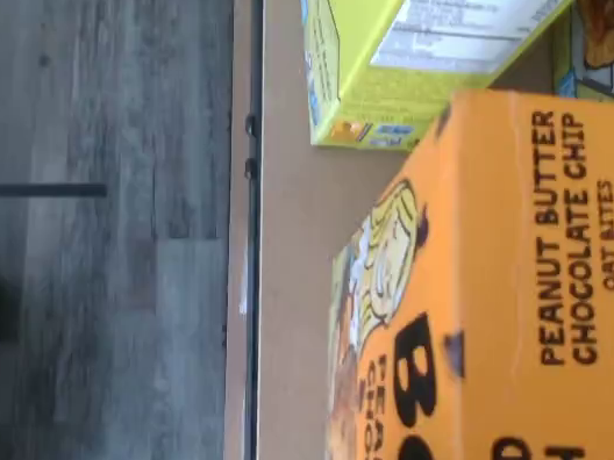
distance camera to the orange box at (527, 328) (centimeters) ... 11.9
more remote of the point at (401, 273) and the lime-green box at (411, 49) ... lime-green box at (411, 49)
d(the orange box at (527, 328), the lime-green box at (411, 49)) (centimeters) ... 11.3
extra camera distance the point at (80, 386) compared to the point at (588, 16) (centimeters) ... 63.7
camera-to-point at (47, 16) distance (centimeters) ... 105.7
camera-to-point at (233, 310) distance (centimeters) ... 89.3
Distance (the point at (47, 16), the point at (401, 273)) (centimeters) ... 104.0
